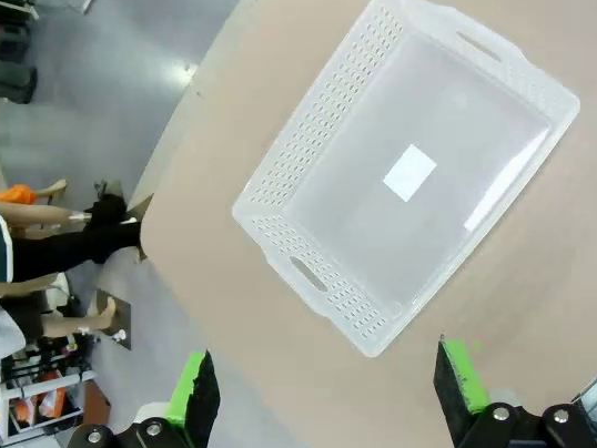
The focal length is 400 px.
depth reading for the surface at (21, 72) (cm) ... 244.1
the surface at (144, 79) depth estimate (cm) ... 190.2
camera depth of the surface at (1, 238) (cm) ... 112.0
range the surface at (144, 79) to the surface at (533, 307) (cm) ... 205.1
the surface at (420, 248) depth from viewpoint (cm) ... 39.5
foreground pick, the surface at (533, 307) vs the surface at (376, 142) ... surface at (533, 307)
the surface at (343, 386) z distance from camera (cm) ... 44.2
